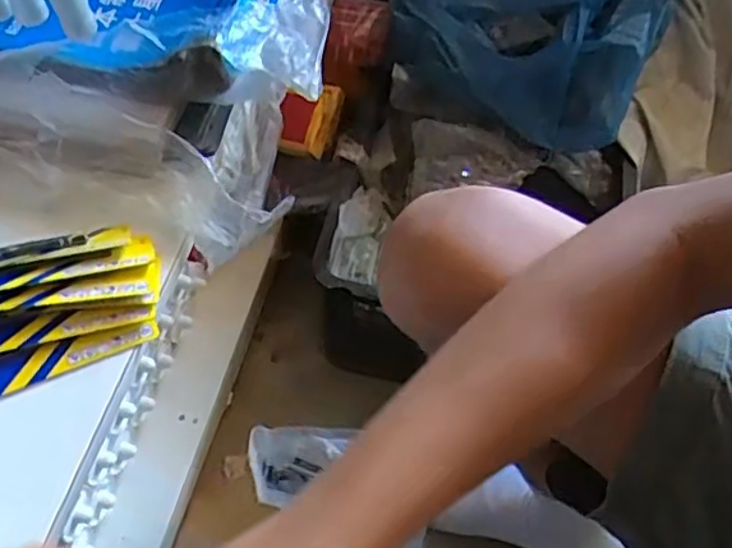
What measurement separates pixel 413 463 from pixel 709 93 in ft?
2.623

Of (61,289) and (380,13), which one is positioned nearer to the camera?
(61,289)

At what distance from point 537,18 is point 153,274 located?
53.1cm

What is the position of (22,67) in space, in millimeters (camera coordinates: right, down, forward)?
(-247, -149, 510)

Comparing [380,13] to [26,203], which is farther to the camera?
[380,13]

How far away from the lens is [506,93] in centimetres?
79.8

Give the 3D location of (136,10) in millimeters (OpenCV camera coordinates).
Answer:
(-185, -211, 570)

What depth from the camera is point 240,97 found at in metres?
0.535

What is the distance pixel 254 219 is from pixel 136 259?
87mm

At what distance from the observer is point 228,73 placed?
1.685ft

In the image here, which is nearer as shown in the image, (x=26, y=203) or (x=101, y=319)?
(x=101, y=319)

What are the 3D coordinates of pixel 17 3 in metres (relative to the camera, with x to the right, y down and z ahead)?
(-0.220, -0.171, 0.447)

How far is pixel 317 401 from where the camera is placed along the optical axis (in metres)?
0.848

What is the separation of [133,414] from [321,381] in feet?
0.779

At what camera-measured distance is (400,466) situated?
277mm

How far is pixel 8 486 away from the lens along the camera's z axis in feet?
1.566

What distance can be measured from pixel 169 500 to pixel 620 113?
63.9cm

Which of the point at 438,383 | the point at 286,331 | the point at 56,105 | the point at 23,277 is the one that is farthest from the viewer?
the point at 286,331

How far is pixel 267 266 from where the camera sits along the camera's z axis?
2.738ft

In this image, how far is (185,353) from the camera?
0.783 metres

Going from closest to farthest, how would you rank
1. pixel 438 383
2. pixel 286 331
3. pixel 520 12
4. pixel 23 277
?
pixel 438 383, pixel 23 277, pixel 520 12, pixel 286 331

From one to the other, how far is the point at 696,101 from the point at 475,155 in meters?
0.315

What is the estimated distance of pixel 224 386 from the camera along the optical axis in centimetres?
79.9
